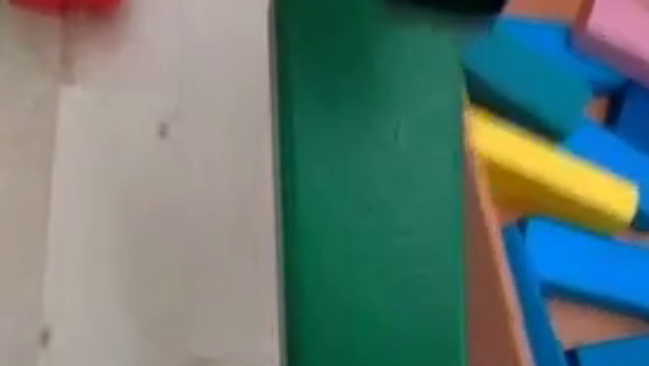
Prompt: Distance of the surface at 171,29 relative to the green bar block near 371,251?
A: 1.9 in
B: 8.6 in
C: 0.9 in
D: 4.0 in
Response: B

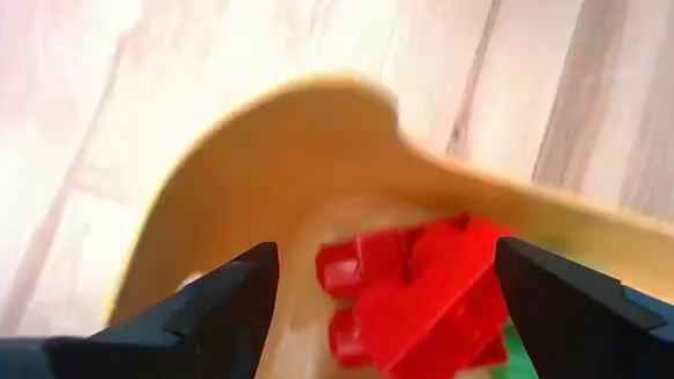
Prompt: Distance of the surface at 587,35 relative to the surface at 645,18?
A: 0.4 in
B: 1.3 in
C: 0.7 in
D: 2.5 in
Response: B

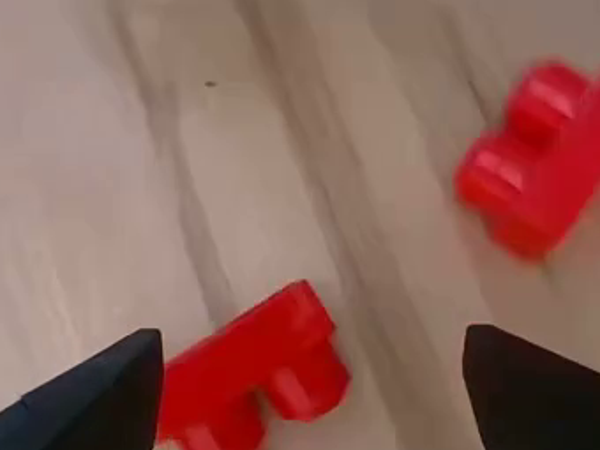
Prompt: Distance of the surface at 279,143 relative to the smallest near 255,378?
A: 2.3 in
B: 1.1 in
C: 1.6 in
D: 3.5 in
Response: D

